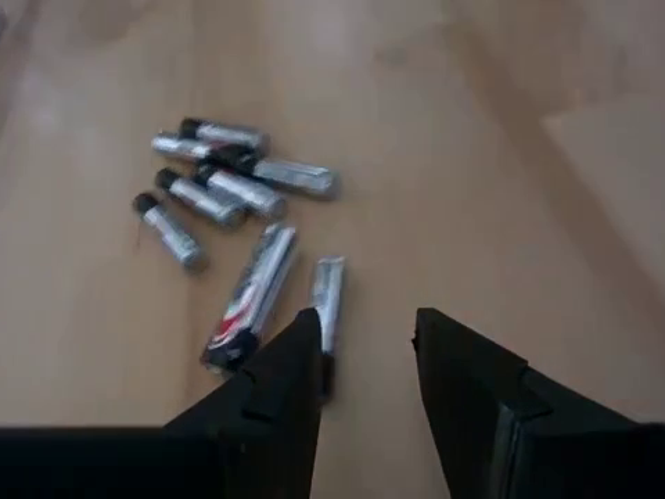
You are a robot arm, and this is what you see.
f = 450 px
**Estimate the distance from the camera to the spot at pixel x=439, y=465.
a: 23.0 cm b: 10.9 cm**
b

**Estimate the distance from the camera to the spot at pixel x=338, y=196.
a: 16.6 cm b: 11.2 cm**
a

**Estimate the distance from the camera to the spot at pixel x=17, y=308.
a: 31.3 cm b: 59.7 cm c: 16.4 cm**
c

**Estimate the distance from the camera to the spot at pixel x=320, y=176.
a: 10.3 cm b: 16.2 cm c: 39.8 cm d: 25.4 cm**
b

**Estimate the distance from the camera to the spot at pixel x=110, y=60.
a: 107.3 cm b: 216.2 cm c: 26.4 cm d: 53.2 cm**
c

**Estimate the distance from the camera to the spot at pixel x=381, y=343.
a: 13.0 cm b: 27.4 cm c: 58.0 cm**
a

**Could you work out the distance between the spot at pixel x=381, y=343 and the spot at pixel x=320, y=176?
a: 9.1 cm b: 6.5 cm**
b

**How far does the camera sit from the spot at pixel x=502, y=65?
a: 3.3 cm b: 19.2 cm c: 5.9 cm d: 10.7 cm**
b

